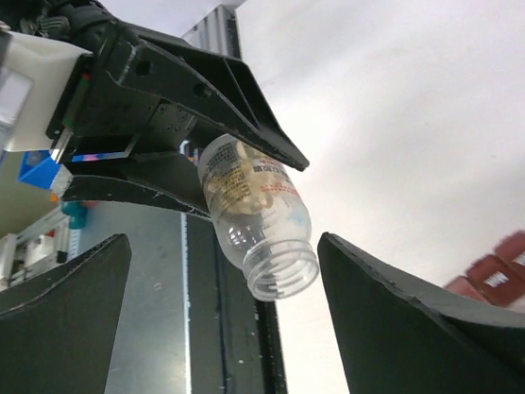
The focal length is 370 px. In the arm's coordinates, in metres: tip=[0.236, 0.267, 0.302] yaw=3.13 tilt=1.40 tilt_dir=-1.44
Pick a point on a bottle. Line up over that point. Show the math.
Bottle: at (259, 214)
Going straight down, the gripper lands at: (263, 258)
Offset right in the image: about 0.000 m
Offset up in the image: about 0.022 m
Image right, in the arm's axes = (cos(yaw), sin(yaw)) = (cos(3.13), sin(3.13)) = (-1.000, 0.012)
Image up, in the arm's axes = (-sin(yaw), cos(yaw)) = (-0.012, -1.000)
Move = offset right * image right + offset up * image up = 0.000 * (-1.000, 0.012) + 0.022 * (-0.012, -1.000) = (0.000, -0.022) m
Target = tip + move = (0.236, 0.267) + (0.000, -0.022) = (0.236, 0.245) m
Distance to move = sqrt(0.000^2 + (-0.022)^2) = 0.022 m
Lined up before the move (within 0.02 m)? 0.022 >= 0.02, so no
